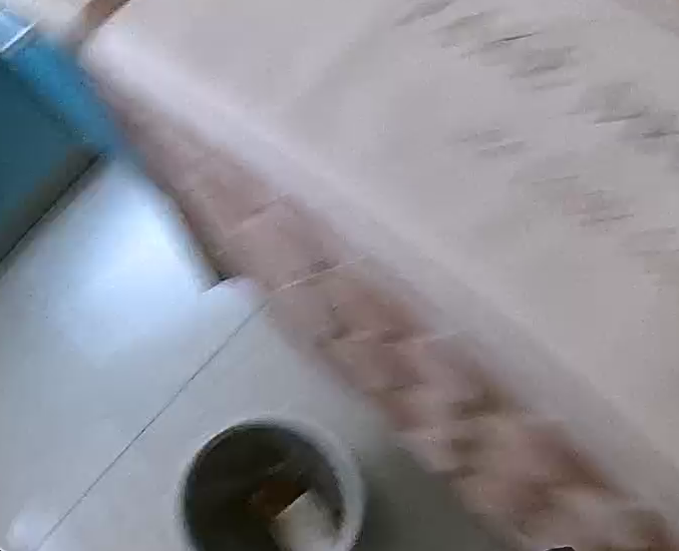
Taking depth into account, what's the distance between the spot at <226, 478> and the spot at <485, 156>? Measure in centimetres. Approx. 69.7 cm
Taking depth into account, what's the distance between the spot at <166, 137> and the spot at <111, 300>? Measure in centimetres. Approx. 85.2 cm
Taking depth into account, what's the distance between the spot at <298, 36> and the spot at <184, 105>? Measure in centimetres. Approx. 8.0 cm
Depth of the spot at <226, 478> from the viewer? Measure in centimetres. Approx. 84.4 cm
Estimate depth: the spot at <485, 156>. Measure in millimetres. Approx. 283 mm
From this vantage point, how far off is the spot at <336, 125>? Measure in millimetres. Approx. 307 mm
